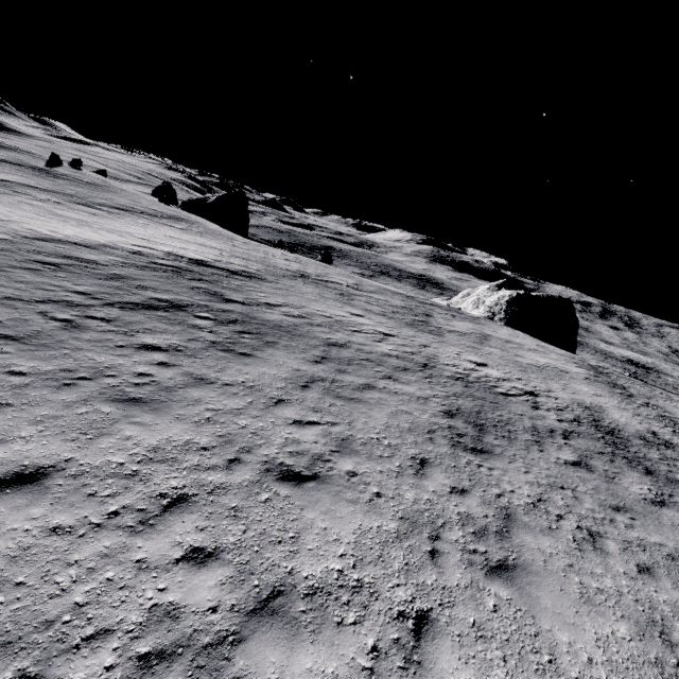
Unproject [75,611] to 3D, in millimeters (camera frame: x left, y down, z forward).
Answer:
(2985, 3081, 3844)

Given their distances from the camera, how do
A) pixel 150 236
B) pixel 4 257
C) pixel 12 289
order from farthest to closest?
pixel 150 236 > pixel 4 257 > pixel 12 289

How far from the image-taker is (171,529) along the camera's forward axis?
507 cm

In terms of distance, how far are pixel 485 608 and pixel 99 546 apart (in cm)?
580

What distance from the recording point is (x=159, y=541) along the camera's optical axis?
4.86 m

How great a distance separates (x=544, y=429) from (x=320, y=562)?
38.1ft

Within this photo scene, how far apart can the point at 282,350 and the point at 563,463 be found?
33.7 feet

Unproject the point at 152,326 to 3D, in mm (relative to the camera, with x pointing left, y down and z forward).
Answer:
(6240, -442, 11312)

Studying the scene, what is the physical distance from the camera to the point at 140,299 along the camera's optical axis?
13.1 metres

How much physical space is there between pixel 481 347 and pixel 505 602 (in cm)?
1942

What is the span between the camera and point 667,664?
542 cm

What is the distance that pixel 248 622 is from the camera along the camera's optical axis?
13.9 feet

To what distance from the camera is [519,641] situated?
5.05m

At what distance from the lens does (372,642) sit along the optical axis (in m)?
4.45

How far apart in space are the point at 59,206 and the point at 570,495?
3419cm

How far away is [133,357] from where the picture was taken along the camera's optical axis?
9227mm

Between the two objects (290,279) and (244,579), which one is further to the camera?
(290,279)

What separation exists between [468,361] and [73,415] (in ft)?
58.3

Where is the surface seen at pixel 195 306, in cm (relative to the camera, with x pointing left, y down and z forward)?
(607, -141, 1434)

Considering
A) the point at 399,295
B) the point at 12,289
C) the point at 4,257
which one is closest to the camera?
the point at 12,289

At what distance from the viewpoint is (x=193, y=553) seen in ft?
15.9

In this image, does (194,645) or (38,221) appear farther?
(38,221)

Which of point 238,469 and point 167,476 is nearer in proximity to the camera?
point 167,476
